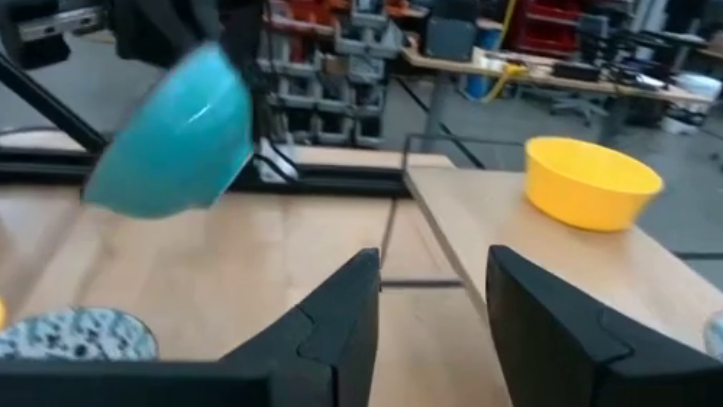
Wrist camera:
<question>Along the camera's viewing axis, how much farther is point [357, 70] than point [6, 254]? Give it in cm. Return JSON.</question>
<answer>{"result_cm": 176.6}</answer>
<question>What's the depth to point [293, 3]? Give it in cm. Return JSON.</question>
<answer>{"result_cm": 218.3}</answer>
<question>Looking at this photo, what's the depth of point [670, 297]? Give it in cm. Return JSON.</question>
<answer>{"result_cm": 31.3}</answer>
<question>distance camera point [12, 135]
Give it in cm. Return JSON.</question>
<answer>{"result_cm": 68.8}</answer>
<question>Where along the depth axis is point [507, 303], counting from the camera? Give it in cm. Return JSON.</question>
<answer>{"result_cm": 8.7}</answer>
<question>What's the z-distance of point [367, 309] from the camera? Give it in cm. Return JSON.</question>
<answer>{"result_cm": 7.8}</answer>
